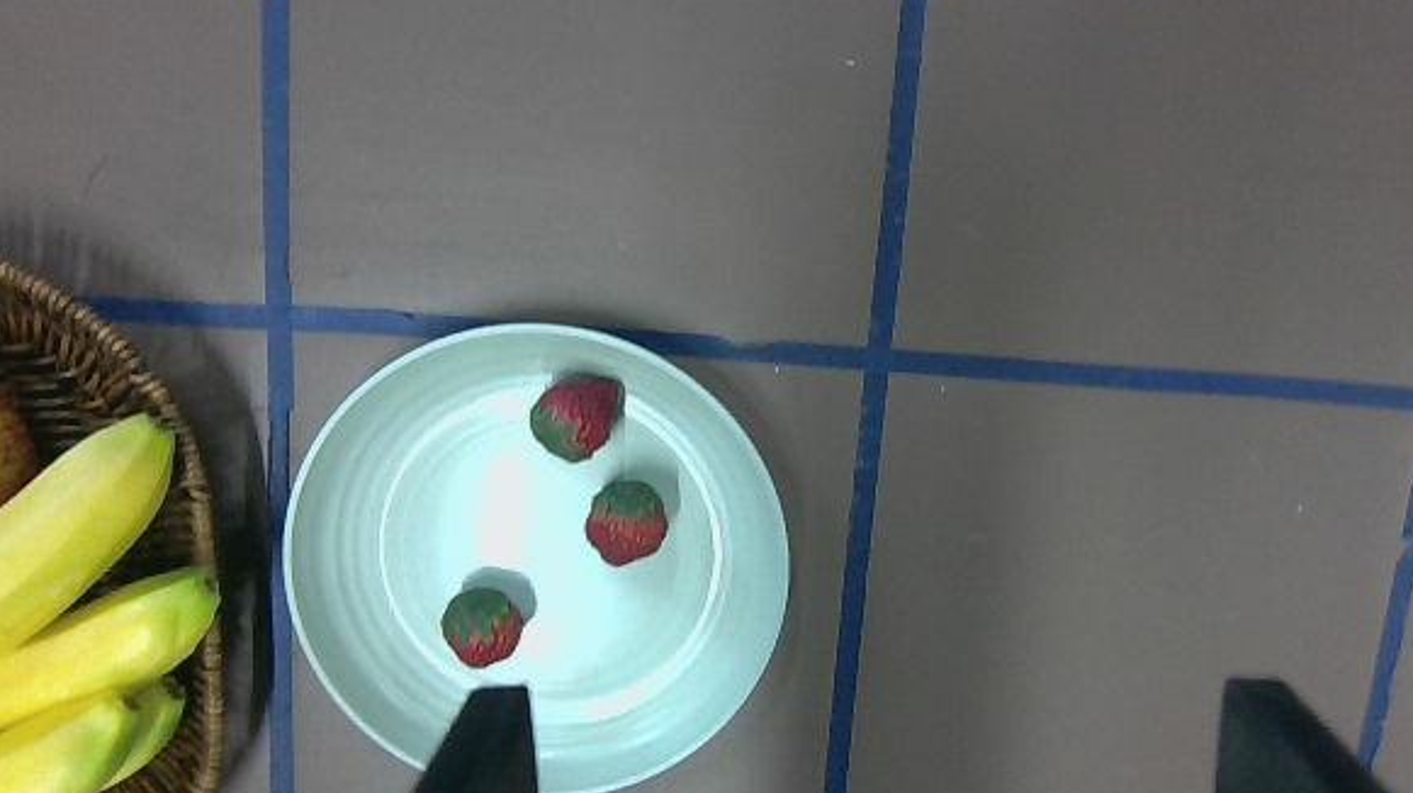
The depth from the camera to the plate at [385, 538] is eighteen inches.
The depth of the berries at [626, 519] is seventeen inches.
